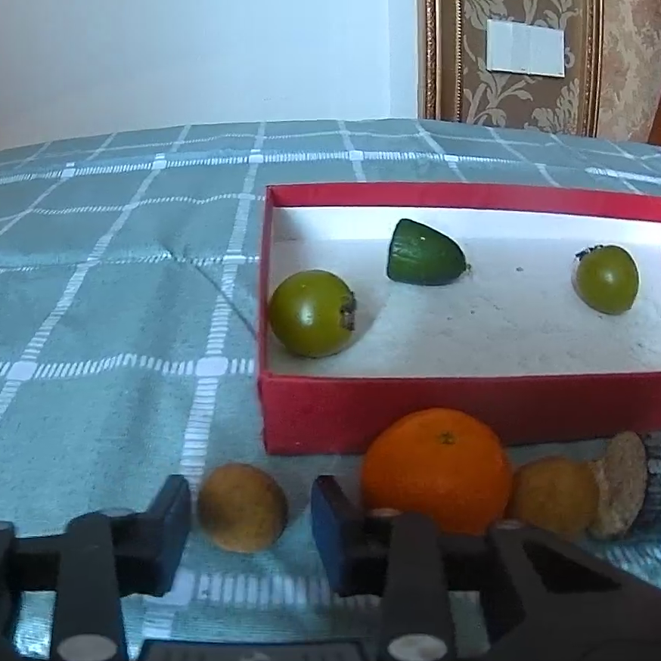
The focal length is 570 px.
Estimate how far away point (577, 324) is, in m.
0.244
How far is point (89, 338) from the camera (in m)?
0.260
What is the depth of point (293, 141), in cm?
55.0
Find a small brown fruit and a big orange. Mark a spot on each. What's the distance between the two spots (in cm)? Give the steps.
Small brown fruit: at (243, 506), depth ≈ 14.4 cm
Big orange: at (437, 470), depth ≈ 13.9 cm
Gap across the image ≈ 5.2 cm
Depth gap = 14.4 − 13.9 = 0.5 cm
Straight-line distance = √(gap across the image² + depth gap²) = √(5.2² + 0.5²) = 5.2 cm
